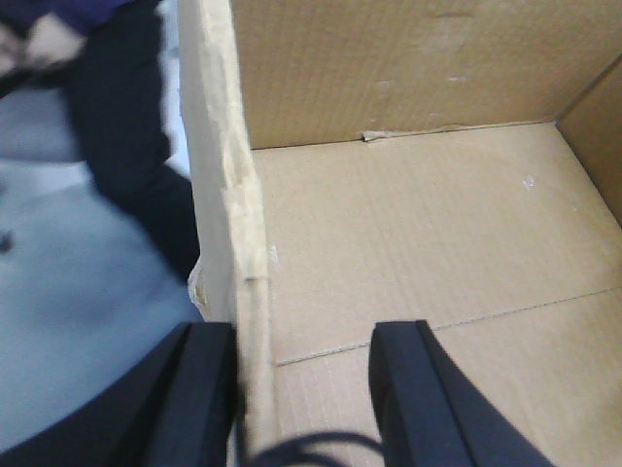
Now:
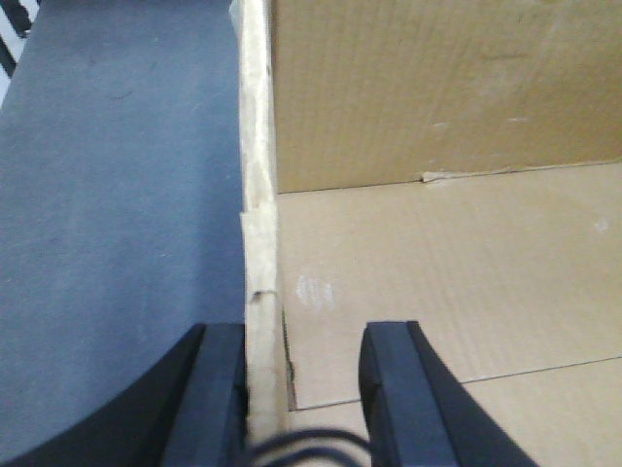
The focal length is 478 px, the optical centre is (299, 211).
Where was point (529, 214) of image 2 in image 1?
[465, 173]
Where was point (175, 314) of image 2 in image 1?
[106, 281]
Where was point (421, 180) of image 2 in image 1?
[362, 139]
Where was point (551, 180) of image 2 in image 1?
[485, 139]
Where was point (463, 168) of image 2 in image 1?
[404, 128]
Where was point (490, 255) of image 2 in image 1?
[430, 214]
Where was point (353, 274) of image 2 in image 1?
[299, 239]
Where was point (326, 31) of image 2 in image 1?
out of view
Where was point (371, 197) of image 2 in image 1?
[315, 158]
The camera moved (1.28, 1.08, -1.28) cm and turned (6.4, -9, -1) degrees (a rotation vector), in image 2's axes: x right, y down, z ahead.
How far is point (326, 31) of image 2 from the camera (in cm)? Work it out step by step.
Same point in image 1: out of view, so can't triangulate
Depth ~ 23.7 cm
